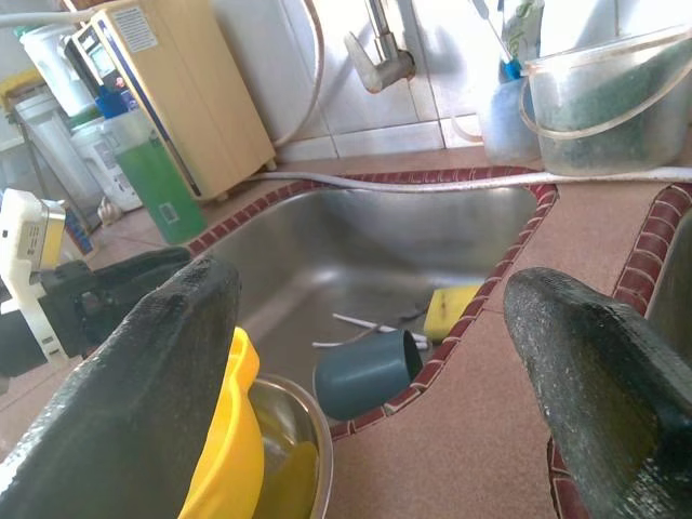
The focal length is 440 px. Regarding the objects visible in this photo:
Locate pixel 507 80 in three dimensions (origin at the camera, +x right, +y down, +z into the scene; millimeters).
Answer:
(141, -149, 380)

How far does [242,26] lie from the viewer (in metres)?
0.634

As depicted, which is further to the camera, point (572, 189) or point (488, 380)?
point (572, 189)

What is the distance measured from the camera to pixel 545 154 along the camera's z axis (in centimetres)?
35.4

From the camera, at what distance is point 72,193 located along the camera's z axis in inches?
33.37

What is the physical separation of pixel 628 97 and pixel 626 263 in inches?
4.75

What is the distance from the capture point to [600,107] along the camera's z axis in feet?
0.987

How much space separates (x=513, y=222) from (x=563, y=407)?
353mm

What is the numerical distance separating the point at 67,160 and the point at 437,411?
1.017 meters

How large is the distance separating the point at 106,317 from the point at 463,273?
364mm

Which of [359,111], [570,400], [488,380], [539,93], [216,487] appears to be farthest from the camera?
[359,111]

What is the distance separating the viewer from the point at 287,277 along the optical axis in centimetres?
63.6

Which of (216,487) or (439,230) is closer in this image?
(216,487)

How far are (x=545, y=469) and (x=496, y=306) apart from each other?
0.344 feet

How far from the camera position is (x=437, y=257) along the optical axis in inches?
20.33

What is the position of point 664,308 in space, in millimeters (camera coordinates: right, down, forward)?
(181, 33, 246)

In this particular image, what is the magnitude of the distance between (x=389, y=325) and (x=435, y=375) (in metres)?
0.293

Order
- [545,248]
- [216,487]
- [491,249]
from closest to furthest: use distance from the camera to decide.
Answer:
[216,487] < [545,248] < [491,249]

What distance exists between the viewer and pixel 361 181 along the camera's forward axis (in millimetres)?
534

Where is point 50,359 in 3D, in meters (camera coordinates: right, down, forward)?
(-0.178, 0.065, 0.260)

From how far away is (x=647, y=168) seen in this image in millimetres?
309

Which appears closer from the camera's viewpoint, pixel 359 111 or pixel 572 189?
pixel 572 189

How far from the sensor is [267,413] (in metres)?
0.215
